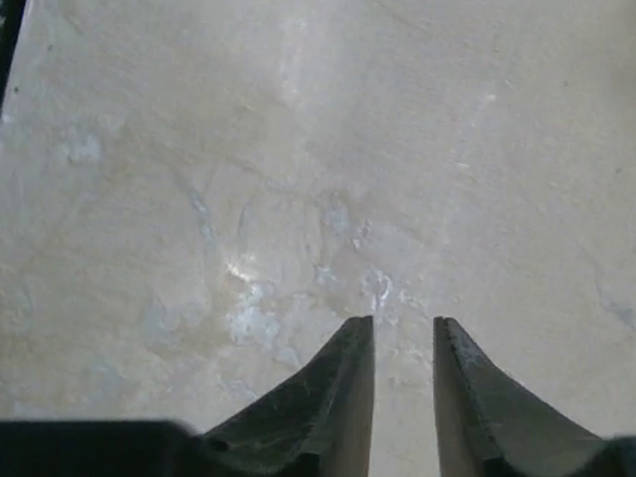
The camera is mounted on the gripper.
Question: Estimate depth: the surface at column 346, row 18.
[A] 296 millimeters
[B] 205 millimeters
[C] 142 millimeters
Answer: [B] 205 millimeters

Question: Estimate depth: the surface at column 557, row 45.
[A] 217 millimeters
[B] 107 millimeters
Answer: [A] 217 millimeters

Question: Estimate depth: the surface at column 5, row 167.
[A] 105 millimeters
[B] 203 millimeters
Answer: [B] 203 millimeters

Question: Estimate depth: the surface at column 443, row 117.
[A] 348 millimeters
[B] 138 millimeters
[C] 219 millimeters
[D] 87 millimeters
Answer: [C] 219 millimeters

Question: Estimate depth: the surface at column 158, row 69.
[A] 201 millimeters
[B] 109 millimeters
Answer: [A] 201 millimeters

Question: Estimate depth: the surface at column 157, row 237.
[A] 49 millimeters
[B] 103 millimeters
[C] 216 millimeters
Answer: [C] 216 millimeters

